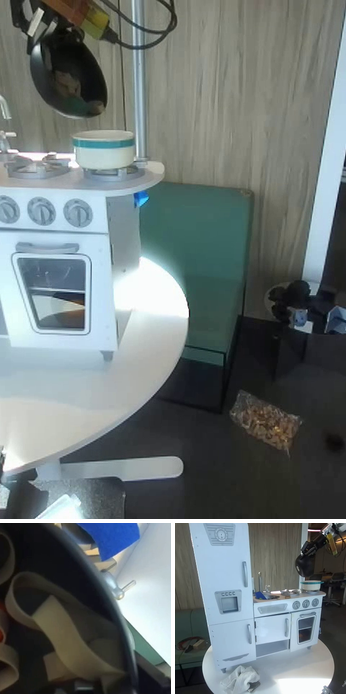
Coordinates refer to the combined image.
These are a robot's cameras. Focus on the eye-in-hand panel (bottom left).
[INFO] 3D dist point (169, 559) to point (92, 532): 14 centimeters.
[INFO] depth offset point (124, 613) relative to point (109, 531): 15 centimeters.
[INFO] camera range to point (92, 532): 48 centimeters.
[INFO] spatial distance point (83, 622) to point (109, 531): 35 centimeters.
[INFO] point (124, 613) distance from point (96, 671): 50 centimeters.
[INFO] deeper of point (96, 671) and point (169, 559): Point (169, 559).
